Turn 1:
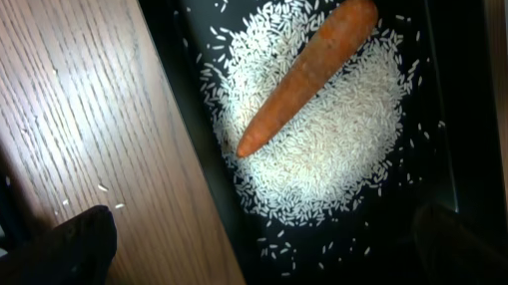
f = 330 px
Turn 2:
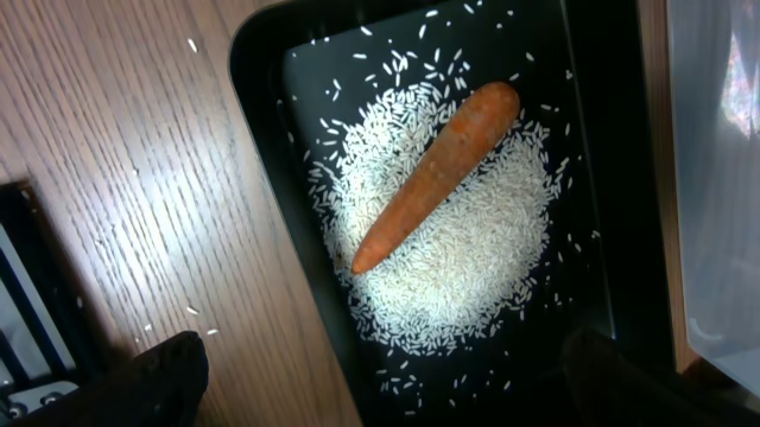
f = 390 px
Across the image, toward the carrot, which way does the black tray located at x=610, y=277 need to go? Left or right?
left

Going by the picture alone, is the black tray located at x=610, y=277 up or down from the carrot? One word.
down

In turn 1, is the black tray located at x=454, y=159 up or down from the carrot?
down

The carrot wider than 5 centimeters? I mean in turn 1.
No

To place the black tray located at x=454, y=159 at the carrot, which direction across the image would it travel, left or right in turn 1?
left

